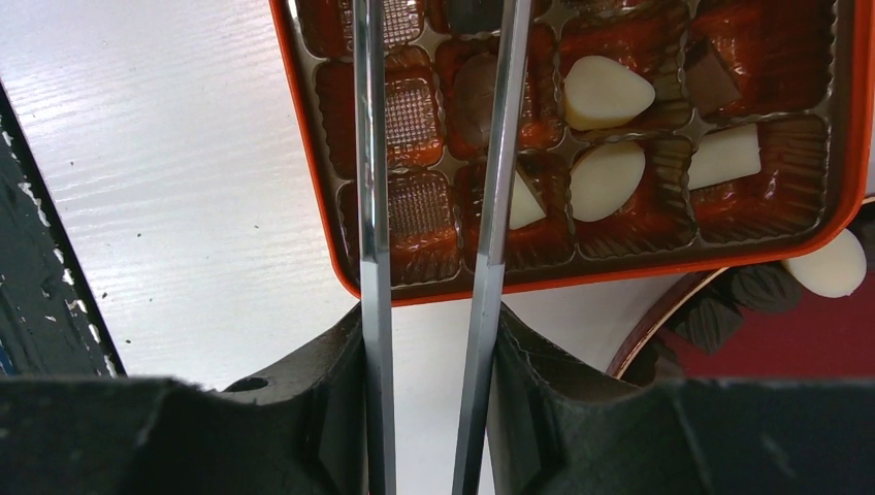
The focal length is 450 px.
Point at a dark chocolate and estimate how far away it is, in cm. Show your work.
Pixel: (712, 85)
Endpoints: (692, 47), (722, 106)
Apparent size = sqrt((722 - 692)**2 + (106 - 47)**2) = 66 px
Real size ~ 2.4 cm
Distance from the camera = focal length * real size / apparent size = 450 * 2.4 / 66 = 16.4 cm
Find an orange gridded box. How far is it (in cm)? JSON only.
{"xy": [791, 43], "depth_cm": 14.9}
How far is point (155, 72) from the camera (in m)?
0.207
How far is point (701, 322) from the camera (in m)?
0.201
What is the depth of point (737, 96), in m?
0.157
